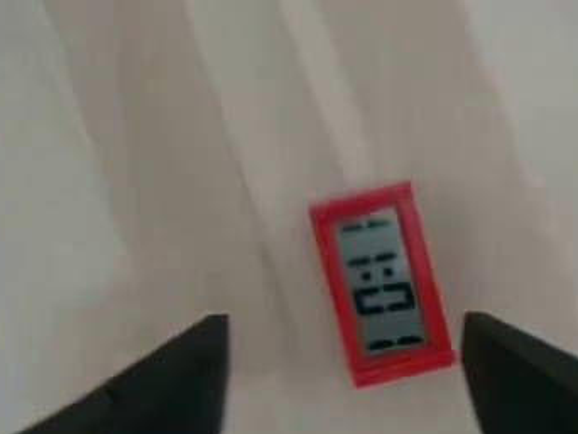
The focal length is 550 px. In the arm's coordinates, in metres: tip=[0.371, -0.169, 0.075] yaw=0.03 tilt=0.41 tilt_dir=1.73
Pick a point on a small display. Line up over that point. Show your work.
Small display: pixel (372, 249)
Spot straight below the gripper: (344, 312)
Error right in the picture ≈ 0.010 m
Error up in the picture ≈ 0.021 m
Picture right, in the arm's axes = (cos(yaw), sin(yaw)) = (cos(0.03), sin(0.03)) = (1.000, 0.030)
Picture up, in the arm's axes = (-sin(yaw), cos(yaw)) = (-0.030, 1.000)
Move = error right * picture right + error up * picture up = 0.010 * (1.000, 0.030) + 0.021 * (-0.030, 1.000) = (0.009, 0.021) m
Target = tip + move = (0.371, -0.169) + (0.009, 0.021) = (0.380, -0.148) m
Distance to move = sqrt(0.009^2 + 0.021^2) = 0.023 m
Lined up to begin with (within 0.02 m)? 0.023 >= 0.02, so no
